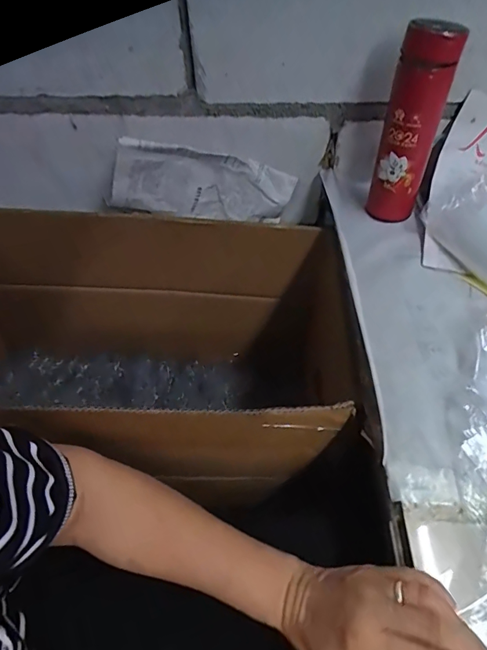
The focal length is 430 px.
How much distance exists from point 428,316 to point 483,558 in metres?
0.250

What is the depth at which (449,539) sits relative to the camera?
1.095ft

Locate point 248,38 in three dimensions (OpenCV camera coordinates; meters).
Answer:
(0.008, -0.476, 0.711)

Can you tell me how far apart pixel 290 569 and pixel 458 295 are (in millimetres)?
356

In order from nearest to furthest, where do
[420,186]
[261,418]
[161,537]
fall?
[161,537] < [261,418] < [420,186]

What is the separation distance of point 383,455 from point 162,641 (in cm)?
56.1

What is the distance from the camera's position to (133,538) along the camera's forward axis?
1.141 feet

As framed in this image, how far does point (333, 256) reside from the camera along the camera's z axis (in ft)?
2.176

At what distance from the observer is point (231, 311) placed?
32.26 inches

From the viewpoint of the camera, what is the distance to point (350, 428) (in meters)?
0.520

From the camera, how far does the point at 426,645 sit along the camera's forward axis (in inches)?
10.66

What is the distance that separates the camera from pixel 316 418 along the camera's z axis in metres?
0.448

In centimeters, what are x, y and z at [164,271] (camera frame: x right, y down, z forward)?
(-15.0, -10.1, 81.4)

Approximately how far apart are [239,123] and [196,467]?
20.06 inches

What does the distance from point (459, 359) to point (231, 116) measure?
483mm

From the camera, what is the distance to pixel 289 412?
1.442 ft

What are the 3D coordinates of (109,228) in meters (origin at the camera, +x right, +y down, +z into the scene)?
(-0.211, -0.151, 0.673)

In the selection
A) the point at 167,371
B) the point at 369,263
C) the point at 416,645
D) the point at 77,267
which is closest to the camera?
the point at 416,645

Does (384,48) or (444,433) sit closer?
(444,433)

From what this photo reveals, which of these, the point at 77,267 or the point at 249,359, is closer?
the point at 77,267

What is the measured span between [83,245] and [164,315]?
19.0 cm

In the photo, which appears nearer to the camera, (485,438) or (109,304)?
(485,438)

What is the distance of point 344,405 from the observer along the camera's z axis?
44.7 cm
